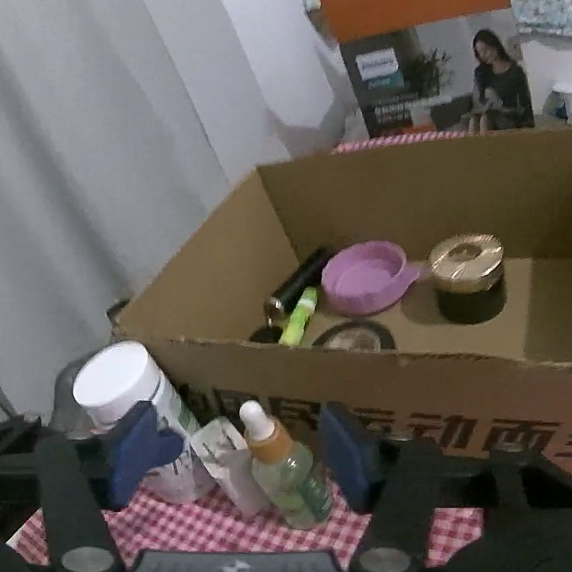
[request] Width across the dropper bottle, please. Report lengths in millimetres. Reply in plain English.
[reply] Around 33 mm across.
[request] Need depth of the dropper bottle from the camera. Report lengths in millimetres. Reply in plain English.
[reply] Around 253 mm.
